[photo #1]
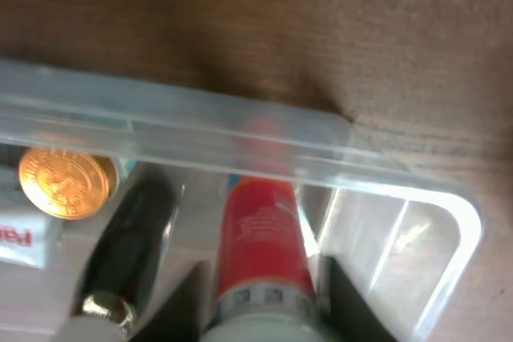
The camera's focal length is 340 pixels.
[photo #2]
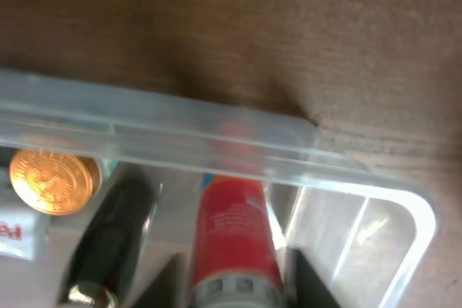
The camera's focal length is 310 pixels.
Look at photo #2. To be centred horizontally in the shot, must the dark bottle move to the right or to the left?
Right.

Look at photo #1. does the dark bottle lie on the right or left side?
Left.

